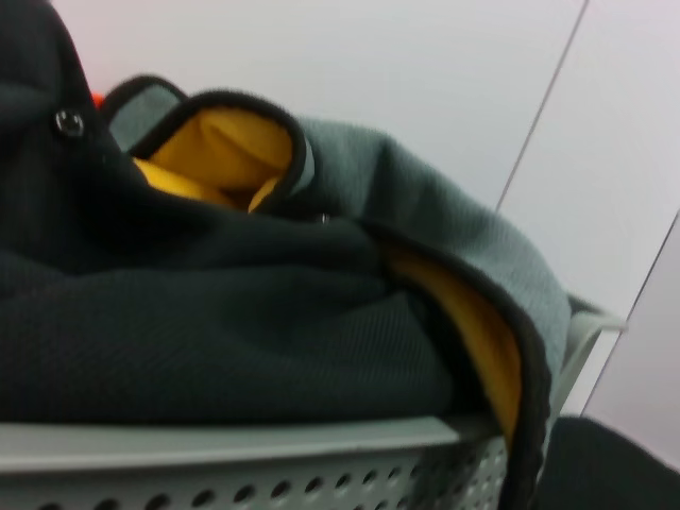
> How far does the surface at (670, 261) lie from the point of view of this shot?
The camera is 80.9 centimeters from the surface at (670, 261).
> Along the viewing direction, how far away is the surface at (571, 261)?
It's 69.7 centimeters away.
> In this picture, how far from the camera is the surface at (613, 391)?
That's 83.3 centimeters.
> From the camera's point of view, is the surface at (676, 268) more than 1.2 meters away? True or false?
false
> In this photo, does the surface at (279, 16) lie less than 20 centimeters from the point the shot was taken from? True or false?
false
